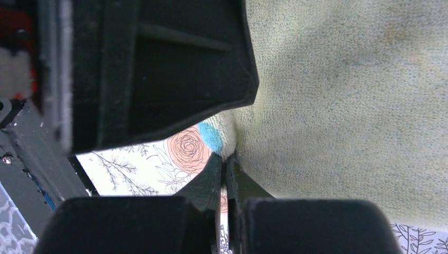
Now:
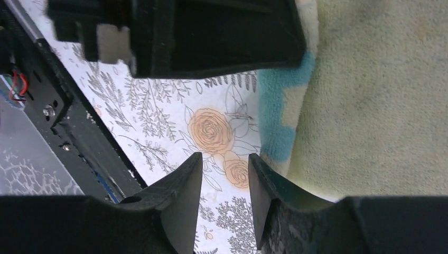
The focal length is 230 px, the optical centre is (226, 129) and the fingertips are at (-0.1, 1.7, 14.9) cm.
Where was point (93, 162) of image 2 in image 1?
[41, 178]
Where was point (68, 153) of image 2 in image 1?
[10, 167]
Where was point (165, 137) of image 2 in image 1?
[136, 152]
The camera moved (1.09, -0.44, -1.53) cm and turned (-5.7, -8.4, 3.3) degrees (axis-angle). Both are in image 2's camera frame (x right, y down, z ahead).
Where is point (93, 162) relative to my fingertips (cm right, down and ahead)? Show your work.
Match in image 1: (41, 178)
Lens distortion: small
Without the rotation = (41, 178) rotated by (5.7, 8.4, -3.3) degrees = (96, 159)
Disparity in x = 96 - 93 = 3 px, too small to triangulate
Depth by eye ≈ 28.0 cm
Right of the camera = (x - centre x) * depth / focal length = (93 - 226) * 28.0 / 230 = -16.2 cm
Down from the camera = (y - centre y) * depth / focal length = (162 - 129) * 28.0 / 230 = 4.0 cm
Offset = (right, down, depth) - fingertips = (-16.2, 4.0, 28.0) - (-0.1, 1.7, 14.9) = (-16.1, 2.3, 13.1) cm
If I closed now, would that point be between the fingertips? no
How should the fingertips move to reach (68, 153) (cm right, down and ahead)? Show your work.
Match in image 1: (10, 167)
Lens distortion: small
Without the rotation = (10, 167) rotated by (5.7, 8.4, -3.3) degrees = (70, 151)
Disparity in x = 70 - 68 = 2 px, too small to triangulate
Depth by eye ≈ 29.3 cm
Right of the camera ≈ -20.3 cm
Down from the camera ≈ 3.0 cm
Offset = (right, down, depth) - fingertips = (-20.3, 3.0, 29.3) - (-0.1, 1.7, 14.9) = (-20.2, 1.3, 14.4) cm
If I closed now, would that point be between the fingertips? no
